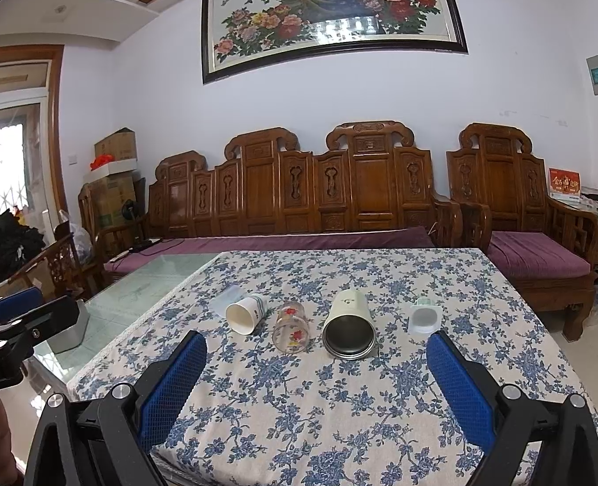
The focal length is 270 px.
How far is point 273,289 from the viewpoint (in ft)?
2.379

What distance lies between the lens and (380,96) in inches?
56.04

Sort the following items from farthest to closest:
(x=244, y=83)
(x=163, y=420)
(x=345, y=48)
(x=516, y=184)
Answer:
(x=244, y=83)
(x=345, y=48)
(x=516, y=184)
(x=163, y=420)

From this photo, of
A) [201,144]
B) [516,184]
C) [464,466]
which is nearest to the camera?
[464,466]

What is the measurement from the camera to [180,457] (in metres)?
0.262

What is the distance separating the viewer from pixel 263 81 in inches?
62.72

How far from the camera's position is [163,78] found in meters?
1.783

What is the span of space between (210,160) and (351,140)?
40.30 inches

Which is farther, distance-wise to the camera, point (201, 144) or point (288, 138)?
point (201, 144)

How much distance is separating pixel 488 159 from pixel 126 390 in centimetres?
176.9

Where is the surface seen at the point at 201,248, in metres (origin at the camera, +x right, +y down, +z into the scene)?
(-0.604, 0.029, 1.604)

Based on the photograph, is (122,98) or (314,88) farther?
(122,98)

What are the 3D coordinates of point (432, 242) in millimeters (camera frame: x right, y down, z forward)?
(658, -9, 1231)

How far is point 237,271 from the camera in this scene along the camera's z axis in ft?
2.896

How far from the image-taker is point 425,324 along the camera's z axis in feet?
1.495

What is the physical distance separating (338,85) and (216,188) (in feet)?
3.527

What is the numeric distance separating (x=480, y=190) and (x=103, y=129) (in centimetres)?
334.1

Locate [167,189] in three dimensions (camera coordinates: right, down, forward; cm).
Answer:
(-106.0, -43.9, 197.7)

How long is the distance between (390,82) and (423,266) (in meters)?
1.235

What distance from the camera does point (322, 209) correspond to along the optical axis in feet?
5.282

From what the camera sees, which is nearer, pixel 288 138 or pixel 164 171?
pixel 288 138

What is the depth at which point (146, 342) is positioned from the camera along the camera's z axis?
53.1 centimetres

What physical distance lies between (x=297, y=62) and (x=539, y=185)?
67.72 inches
